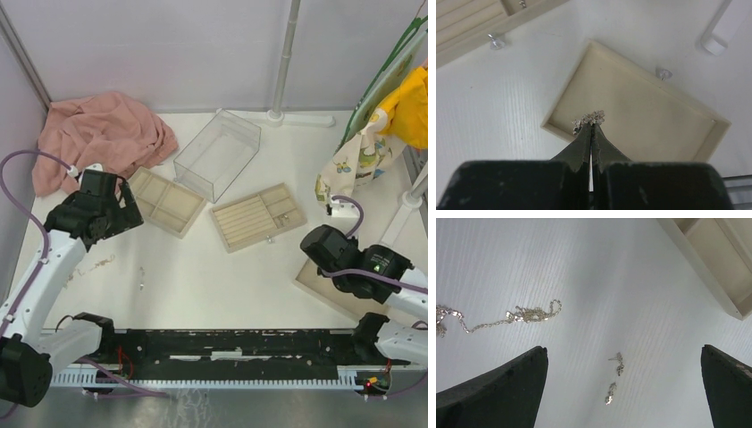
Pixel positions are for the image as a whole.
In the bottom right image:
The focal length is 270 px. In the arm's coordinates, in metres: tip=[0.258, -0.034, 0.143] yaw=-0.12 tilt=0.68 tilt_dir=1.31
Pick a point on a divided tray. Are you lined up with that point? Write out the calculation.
Divided tray: pixel (743, 232)
Where the gripper would land, going straight down: (609, 310)
Gap right in the image ≈ 0.139 m
Gap up in the image ≈ 0.079 m
Image right, in the arm's axes = (cos(yaw), sin(yaw)) = (cos(-0.12), sin(-0.12)) = (0.993, -0.120)
Image up, in the arm's axes = (-sin(yaw), cos(yaw)) = (0.120, 0.993)
Move = gap right * image right + gap up * image up = 0.139 * (0.993, -0.120) + 0.079 * (0.120, 0.993) = (0.148, 0.062) m
New position = tip + move = (0.258, -0.034) + (0.148, 0.062) = (0.406, 0.028) m
Distance to move = sqrt(0.148^2 + 0.062^2) = 0.160 m
Lined up (within 0.02 m)? 0.160 >= 0.02, so no
